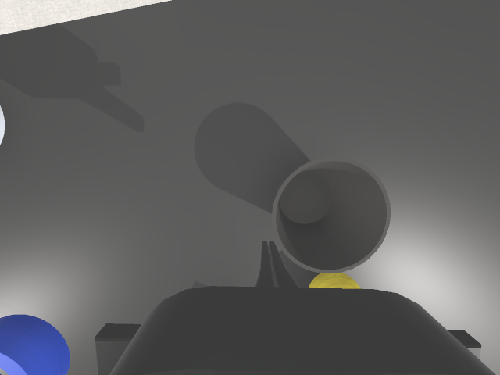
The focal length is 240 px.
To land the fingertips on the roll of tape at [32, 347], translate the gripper 23.4 centimeters to the left, 14.4 centimeters down and 9.6 centimeters forward.
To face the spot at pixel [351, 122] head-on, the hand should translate 9.7 centimeters to the right and 8.6 centimeters up.
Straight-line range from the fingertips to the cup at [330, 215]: 14.3 centimeters.
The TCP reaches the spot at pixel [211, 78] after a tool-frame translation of 5.0 centimeters to the left, 12.9 centimeters up and 13.4 centimeters forward.
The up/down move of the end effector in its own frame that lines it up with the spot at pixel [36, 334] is 14.0 centimeters down.
